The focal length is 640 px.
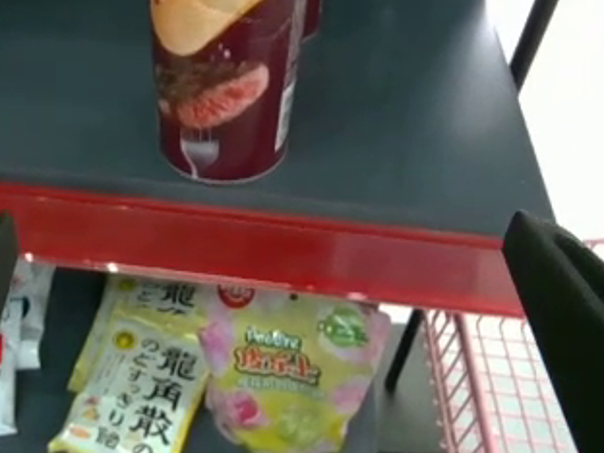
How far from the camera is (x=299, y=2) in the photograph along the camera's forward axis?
26.4cm

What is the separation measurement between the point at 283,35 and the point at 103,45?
0.18 meters

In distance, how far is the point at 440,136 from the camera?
0.36 meters

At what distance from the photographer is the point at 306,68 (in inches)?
15.53

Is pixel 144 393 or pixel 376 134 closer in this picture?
pixel 376 134

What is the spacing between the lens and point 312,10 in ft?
1.34

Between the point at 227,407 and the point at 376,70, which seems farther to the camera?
the point at 227,407

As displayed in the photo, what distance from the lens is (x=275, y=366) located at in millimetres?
580

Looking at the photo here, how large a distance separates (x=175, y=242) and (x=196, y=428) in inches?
15.94

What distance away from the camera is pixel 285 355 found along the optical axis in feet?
1.87

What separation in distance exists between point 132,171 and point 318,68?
0.14 meters

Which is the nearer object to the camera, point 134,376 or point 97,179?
point 97,179

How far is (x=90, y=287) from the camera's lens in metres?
0.76

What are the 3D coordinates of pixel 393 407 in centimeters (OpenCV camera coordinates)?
(16.2, 33.4, 120.3)

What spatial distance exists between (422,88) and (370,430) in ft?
1.36

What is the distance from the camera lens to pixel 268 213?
30.6 centimetres

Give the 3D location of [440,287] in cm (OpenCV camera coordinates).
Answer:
(6.5, 3.0, 32.3)

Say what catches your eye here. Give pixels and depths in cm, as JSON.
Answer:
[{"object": "maroon yellow-lidded tube", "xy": [221, 43], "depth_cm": 25.8}]
